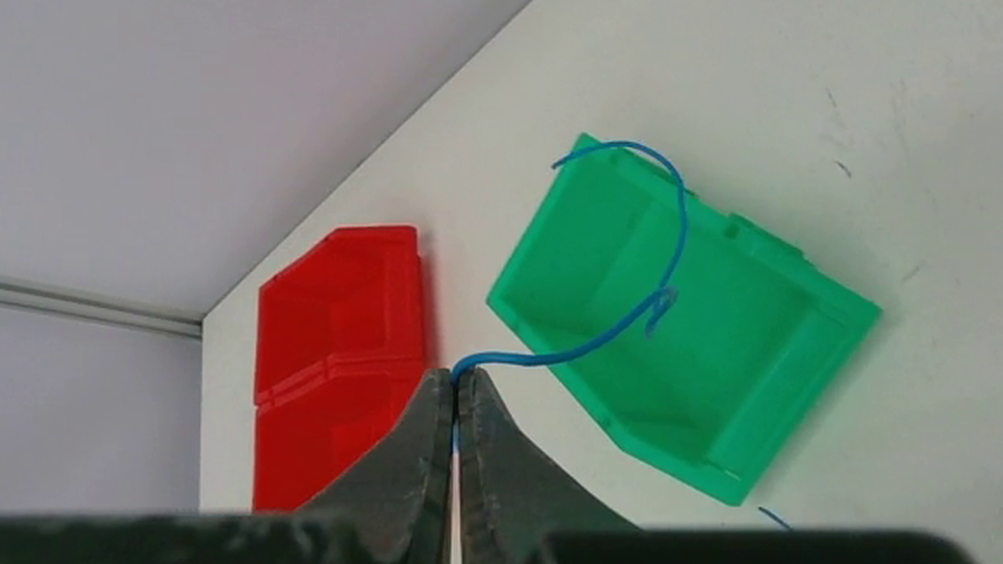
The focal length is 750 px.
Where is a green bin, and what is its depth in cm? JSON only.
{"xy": [699, 338], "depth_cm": 43.4}
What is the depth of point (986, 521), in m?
0.313
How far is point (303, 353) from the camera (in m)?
0.715
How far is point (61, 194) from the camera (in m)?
0.787
